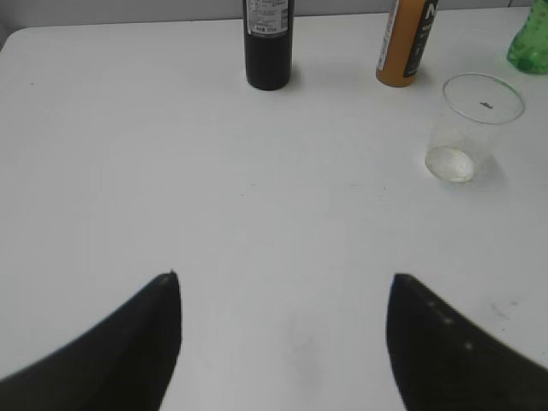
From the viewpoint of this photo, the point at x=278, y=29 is 50 centimeters away.
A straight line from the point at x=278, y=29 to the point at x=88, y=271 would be 34 centimeters long.
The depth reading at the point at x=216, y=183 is 46 centimeters.
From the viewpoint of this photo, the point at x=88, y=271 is 38 centimeters away.
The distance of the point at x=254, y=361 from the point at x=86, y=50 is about 52 centimeters.
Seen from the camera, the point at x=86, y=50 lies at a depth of 62 centimeters.
